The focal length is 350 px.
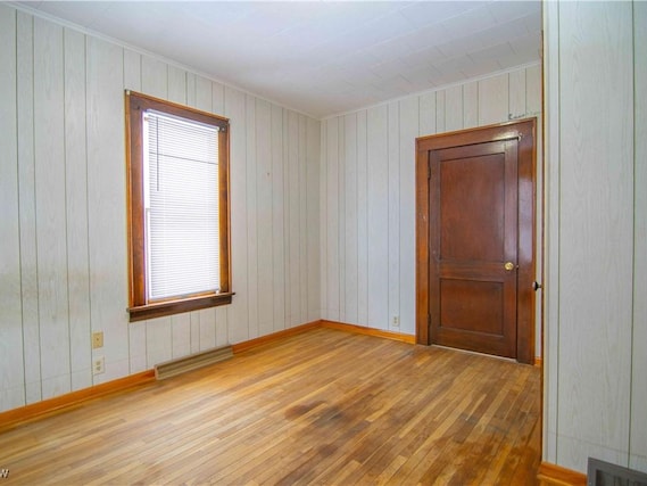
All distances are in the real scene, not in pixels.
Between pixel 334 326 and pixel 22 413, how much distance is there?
326 cm

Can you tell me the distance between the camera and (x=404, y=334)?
4117 millimetres

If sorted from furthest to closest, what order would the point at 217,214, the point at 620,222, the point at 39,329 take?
1. the point at 217,214
2. the point at 39,329
3. the point at 620,222

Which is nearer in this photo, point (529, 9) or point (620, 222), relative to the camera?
point (620, 222)

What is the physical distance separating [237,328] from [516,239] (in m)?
2.94

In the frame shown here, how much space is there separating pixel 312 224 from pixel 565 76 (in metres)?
3.30

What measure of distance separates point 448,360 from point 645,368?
203 centimetres

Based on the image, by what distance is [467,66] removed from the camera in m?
3.35

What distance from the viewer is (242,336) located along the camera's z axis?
374 centimetres

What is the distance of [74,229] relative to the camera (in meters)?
2.51

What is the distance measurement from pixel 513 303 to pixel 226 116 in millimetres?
3418

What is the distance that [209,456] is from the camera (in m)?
1.92

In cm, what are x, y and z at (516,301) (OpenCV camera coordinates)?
(186, 56, 346)

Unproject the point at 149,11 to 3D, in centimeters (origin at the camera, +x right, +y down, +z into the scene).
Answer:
(-119, -157, 234)

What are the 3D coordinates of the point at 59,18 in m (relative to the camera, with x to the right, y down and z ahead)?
(-1.86, -1.58, 2.39)

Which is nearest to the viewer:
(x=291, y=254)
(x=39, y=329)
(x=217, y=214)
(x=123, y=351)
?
(x=39, y=329)

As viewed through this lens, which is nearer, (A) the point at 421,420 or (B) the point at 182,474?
(B) the point at 182,474

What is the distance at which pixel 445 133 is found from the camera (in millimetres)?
3808

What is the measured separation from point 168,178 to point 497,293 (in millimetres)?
3355

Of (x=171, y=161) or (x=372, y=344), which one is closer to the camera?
(x=171, y=161)

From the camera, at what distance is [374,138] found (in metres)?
4.33

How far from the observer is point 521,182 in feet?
11.2

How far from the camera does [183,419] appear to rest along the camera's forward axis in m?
2.31
